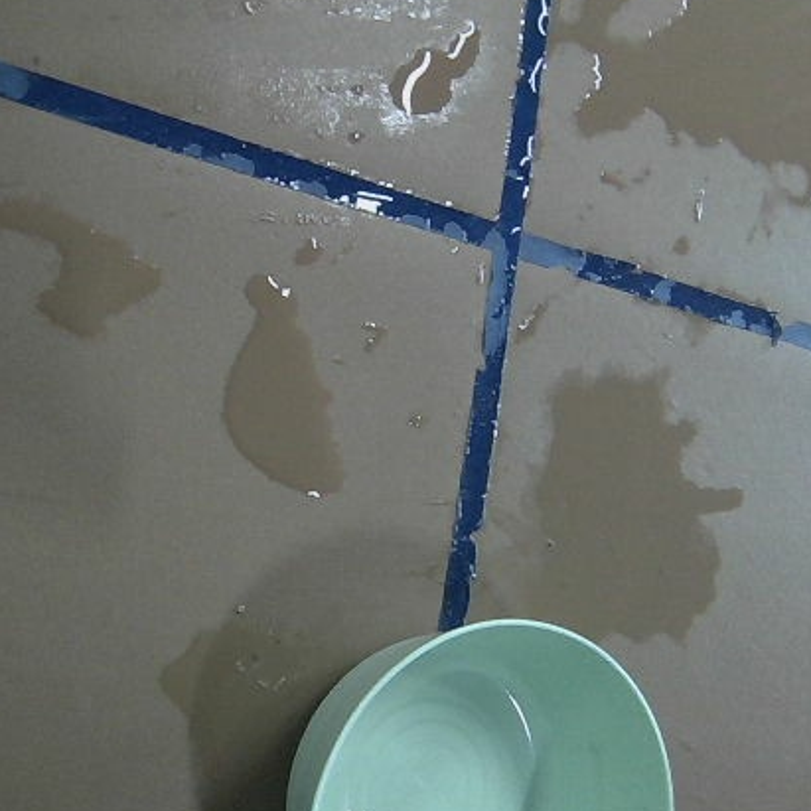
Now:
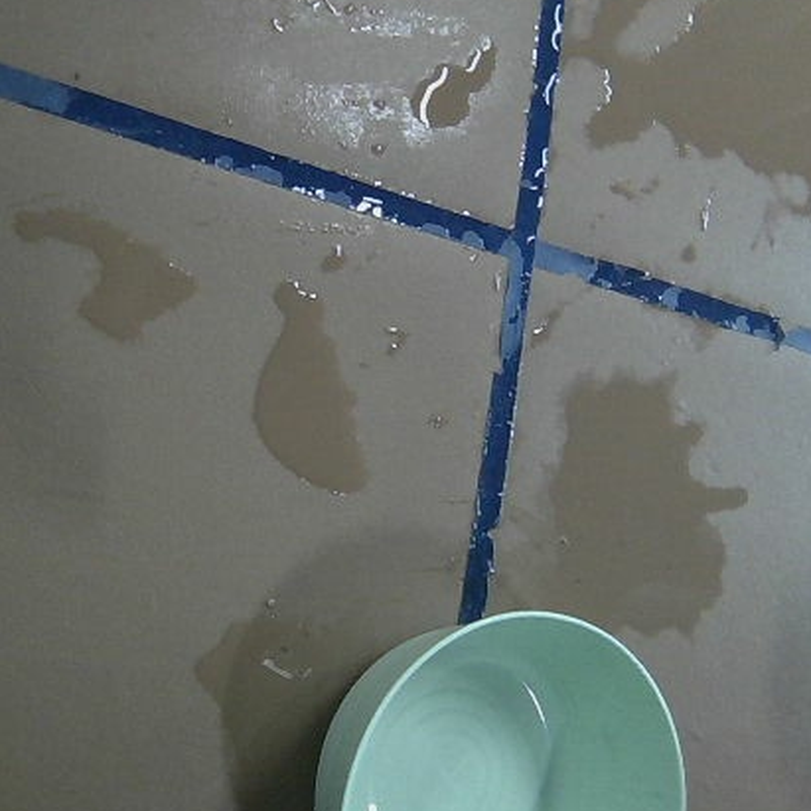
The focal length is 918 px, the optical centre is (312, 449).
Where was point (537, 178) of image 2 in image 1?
[523, 167]
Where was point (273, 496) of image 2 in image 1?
[243, 498]
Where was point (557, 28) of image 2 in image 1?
[544, 12]
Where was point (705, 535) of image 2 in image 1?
[698, 538]
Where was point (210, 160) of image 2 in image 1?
[177, 149]
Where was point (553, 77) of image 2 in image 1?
[539, 63]
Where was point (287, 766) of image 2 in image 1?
[257, 779]
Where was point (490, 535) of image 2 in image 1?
[472, 538]
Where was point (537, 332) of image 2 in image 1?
[522, 328]
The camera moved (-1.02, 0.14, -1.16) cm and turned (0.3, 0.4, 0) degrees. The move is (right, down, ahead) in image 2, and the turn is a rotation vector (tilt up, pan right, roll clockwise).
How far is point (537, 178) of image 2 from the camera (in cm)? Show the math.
Match in image 1: (523, 167)
Lens distortion: small
Without the rotation = (523, 167) rotated by (-0.3, -0.4, 0) degrees = (516, 173)
Parallax in x = 516 - 537 = -21 px
Pixels from centre = 516 - 312 = 204 px
Depth = (focal length * move right - pixels from centre * move ahead) / parallax = (918 * (-1.02) - 204 * (-1.16)) / (-21) = (-936.36 - (-236.64)) / (-21) = -699.72 / (-21) = 33.3 cm
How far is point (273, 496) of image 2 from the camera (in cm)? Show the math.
Match in image 1: (243, 498)
Lens distortion: small
Without the rotation = (243, 498) rotated by (-0.3, -0.4, 0) degrees = (237, 503)
Parallax in x = 237 - 273 = -36 px
Pixels from centre = 237 - 312 = -75 px
Depth = (focal length * move right - pixels from centre * move ahead) / parallax = (918 * (-1.02) - (-75) * (-1.16)) / (-36) = (-936.36 - 87) / (-36) = -1023.36 / (-36) = 28.4 cm
